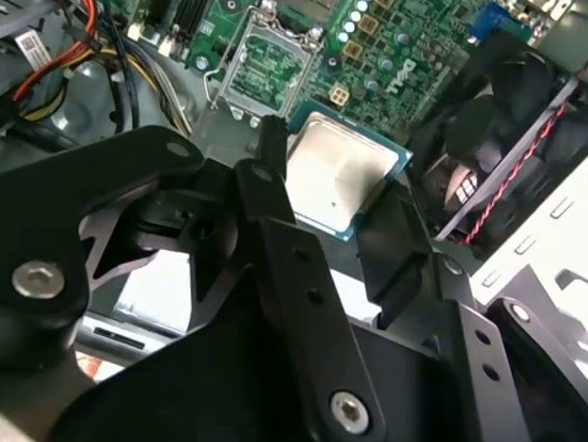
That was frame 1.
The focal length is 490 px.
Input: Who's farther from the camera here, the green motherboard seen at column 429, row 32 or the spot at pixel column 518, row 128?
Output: The green motherboard seen at column 429, row 32 is further.
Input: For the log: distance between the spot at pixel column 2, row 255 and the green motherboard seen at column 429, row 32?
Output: It comes to 0.306 meters.
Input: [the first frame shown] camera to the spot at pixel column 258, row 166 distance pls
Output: The depth is 0.116 meters.
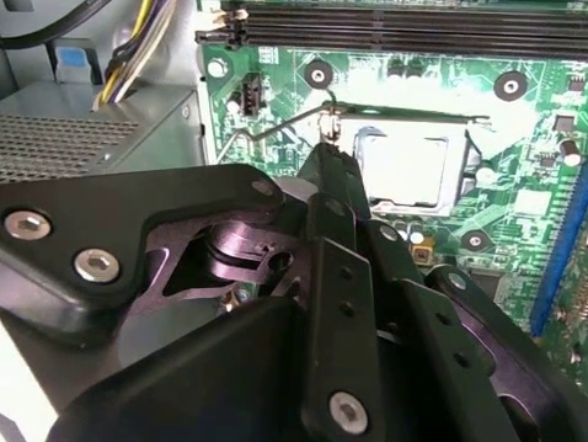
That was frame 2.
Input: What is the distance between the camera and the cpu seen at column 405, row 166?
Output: I'd estimate 0.208 meters.
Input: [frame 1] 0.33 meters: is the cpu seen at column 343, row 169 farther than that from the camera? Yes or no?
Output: no
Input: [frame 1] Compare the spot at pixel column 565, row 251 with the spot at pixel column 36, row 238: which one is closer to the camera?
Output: The spot at pixel column 36, row 238, I think.
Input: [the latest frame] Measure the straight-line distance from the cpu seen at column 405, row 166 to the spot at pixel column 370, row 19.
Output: Estimated: 0.063 meters.
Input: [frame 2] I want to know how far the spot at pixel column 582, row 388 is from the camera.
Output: The spot at pixel column 582, row 388 sits about 0.185 meters away.
